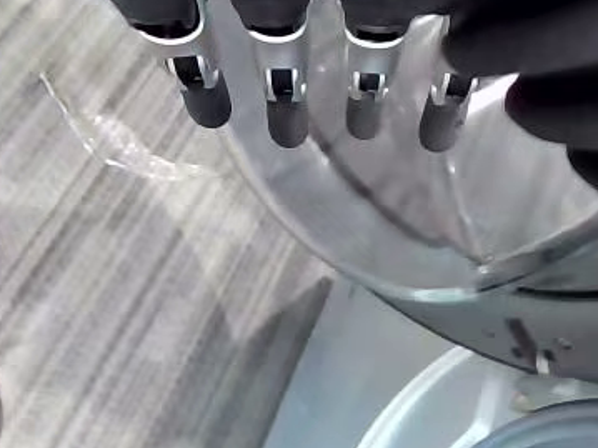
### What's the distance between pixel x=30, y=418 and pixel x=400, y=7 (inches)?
23.5

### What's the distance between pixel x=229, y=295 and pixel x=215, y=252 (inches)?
2.2

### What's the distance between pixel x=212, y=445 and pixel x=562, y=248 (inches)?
20.4

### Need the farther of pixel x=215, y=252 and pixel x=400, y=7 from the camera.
pixel x=215, y=252

